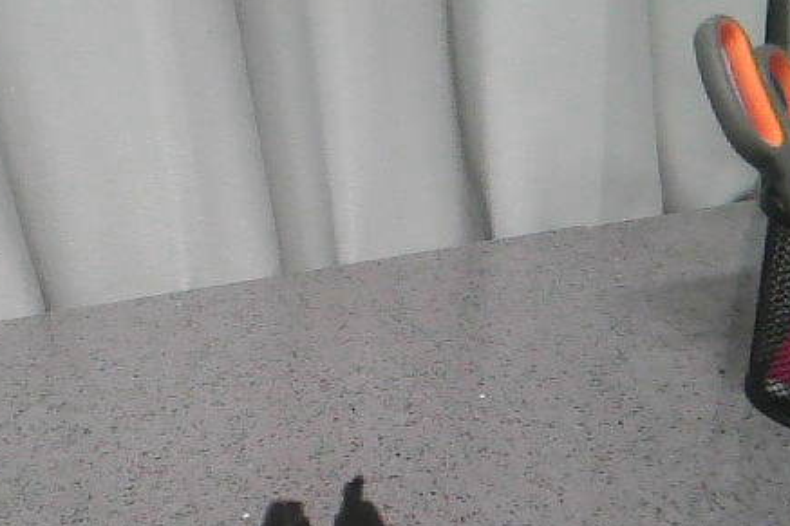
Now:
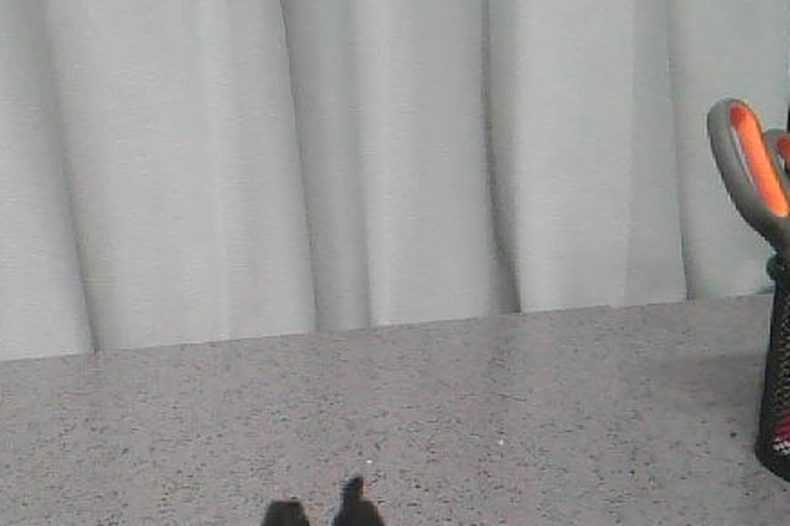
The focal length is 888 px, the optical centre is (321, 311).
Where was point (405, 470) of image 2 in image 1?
[384, 436]
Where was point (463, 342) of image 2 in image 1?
[436, 278]
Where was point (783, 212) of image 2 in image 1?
[777, 141]
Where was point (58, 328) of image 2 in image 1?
[5, 288]
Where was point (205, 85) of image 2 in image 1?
[139, 18]
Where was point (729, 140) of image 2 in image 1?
[719, 63]
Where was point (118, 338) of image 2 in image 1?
[71, 294]
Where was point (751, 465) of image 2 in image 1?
[742, 407]
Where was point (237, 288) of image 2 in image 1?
[194, 236]
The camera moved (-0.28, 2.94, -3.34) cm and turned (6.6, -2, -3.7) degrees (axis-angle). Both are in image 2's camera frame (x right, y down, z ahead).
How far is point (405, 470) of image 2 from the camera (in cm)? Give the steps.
In image 1: (384, 436)
Lens distortion: small
With the camera's turn undone = (384, 436) rotated by (-6.6, 2, 3.7) degrees = (405, 548)
Disparity in y = 548 − 470 = 78 px
Pixels from centre = 548 − 311 = 237 px
Depth = (focal length × move down − pixels from centre × move ahead) ÷ disparity = (888 × 2.94 − 237 × (-3.34)) ÷ 78 = (2610.72 − (-791.58)) ÷ 78 = 3402.3 ÷ 78 = 43.6 cm
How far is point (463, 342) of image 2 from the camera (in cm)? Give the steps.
In image 1: (436, 278)
Lens distortion: small
With the camera's turn undone = (436, 278) rotated by (-6.6, 2, 3.7) degrees = (467, 389)
Disparity in y = 389 − 342 = 47 px
Pixels from centre = 389 − 311 = 78 px
Depth = (focal length × move down − pixels from centre × move ahead) ÷ disparity = (888 × 2.94 − 78 × (-3.34)) ÷ 47 = (2610.72 − (-260.52)) ÷ 47 = 2871.24 ÷ 47 = 61.1 cm
